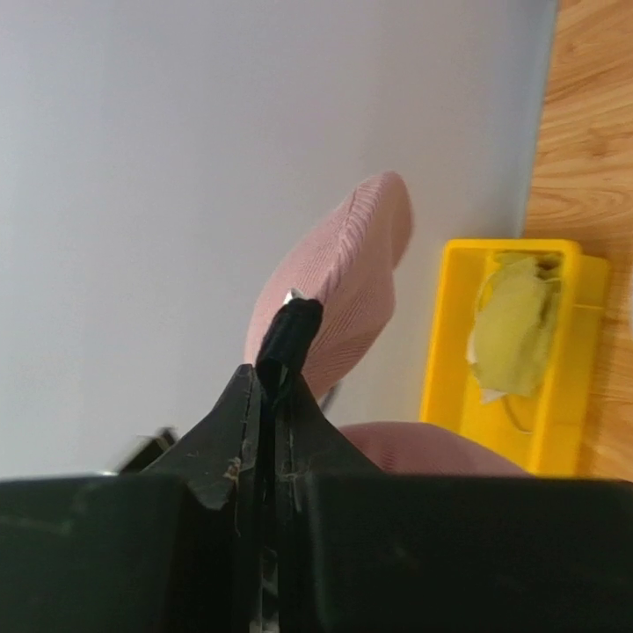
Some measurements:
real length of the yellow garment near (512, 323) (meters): 0.161
